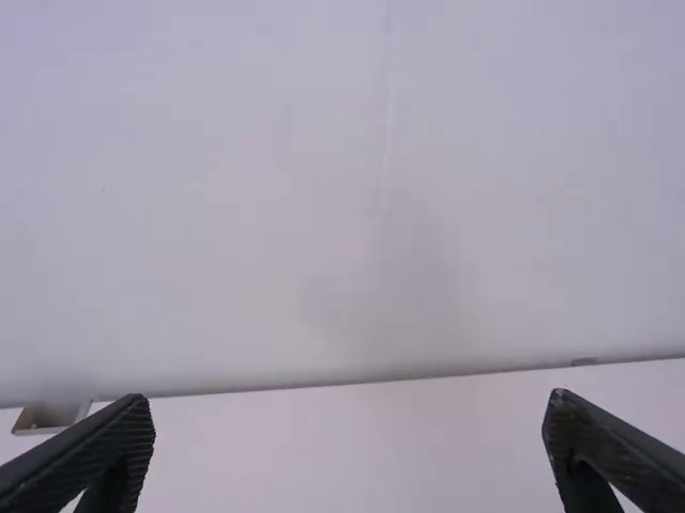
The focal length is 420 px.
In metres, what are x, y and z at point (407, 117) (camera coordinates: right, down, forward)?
(0.044, -0.101, 0.294)

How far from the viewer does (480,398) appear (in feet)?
1.44

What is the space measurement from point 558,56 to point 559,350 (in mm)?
319

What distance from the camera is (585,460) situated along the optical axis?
7.8cm

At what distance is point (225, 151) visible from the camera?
0.976 ft

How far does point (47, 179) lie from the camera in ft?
0.99

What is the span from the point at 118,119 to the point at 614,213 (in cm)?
39.8

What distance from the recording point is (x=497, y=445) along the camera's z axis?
39.7cm

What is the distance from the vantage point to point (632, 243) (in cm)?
38.3

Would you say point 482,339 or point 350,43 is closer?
point 350,43

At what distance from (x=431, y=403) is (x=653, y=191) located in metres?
0.28

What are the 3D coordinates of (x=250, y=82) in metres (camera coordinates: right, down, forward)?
(-0.060, -0.116, 0.271)

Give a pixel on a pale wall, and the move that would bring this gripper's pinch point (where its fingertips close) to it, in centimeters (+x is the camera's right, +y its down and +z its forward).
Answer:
(343, 192), offset (-0.1, -8.8, 23.0)

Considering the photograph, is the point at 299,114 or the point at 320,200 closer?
the point at 299,114

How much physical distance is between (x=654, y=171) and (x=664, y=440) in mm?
260

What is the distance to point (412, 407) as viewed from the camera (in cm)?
42.8

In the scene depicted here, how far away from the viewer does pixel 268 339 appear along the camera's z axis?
0.42 m
